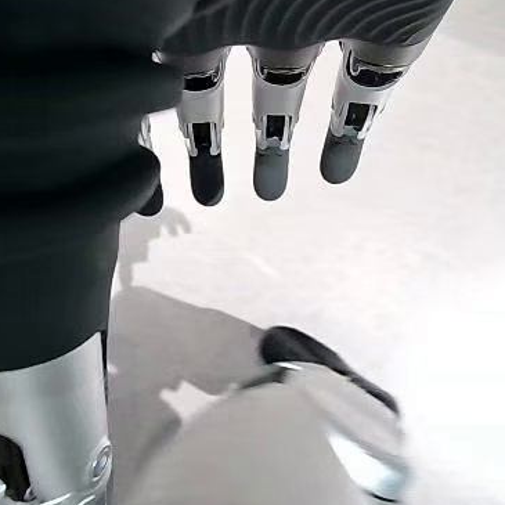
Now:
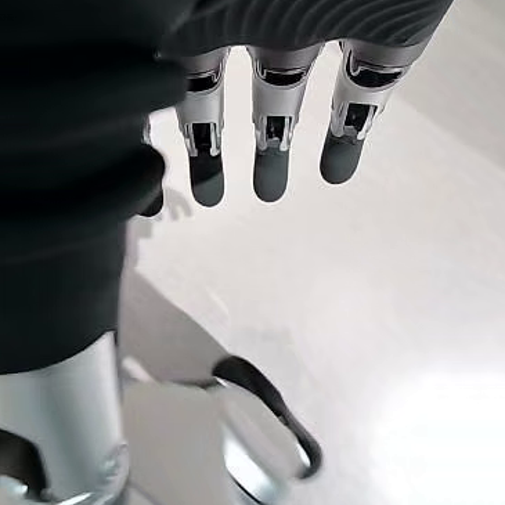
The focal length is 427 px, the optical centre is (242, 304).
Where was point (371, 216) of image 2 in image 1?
[379, 154]
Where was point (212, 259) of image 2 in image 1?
[224, 241]
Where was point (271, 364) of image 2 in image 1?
[313, 333]
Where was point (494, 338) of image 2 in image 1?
out of view
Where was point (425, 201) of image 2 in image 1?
[432, 123]
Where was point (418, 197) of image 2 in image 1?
[424, 121]
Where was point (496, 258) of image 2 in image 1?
out of view
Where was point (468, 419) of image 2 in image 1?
out of view
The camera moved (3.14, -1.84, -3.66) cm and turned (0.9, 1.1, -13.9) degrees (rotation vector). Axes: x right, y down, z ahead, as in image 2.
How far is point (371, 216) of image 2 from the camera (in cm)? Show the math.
In image 1: (379, 154)
Lens distortion: small
Corrected for the turn = (379, 154) rotated by (-0.9, -1.1, 13.9) degrees = (400, 198)
Shift in x = 400 − 371 = 29 px
Pixels from centre = 400 − 242 = 158 px
Depth = (focal length × move right − pixels from centre × move ahead) / shift = (427 × 3.14 − 158 × (-3.66)) / 29 = (1340.78 − (-578.28)) / 29 = 1919.06 / 29 = 66.2 cm
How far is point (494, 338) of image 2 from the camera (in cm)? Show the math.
In image 1: out of view, so can't triangulate
Depth ≈ 60.6 cm
